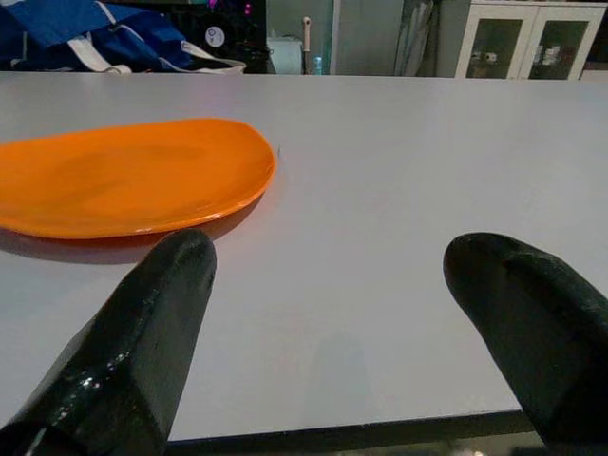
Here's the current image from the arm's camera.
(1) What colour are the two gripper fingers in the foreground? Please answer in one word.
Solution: Black
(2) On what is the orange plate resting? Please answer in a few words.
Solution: On a pale tabletop
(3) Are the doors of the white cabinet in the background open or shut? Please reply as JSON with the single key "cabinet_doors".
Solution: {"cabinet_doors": "shut"}
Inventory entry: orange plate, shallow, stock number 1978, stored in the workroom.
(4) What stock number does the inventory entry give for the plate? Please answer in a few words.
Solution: Stock number 1978
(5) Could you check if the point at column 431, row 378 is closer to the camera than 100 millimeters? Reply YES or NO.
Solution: NO
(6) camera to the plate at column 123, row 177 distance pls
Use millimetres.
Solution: 322 millimeters
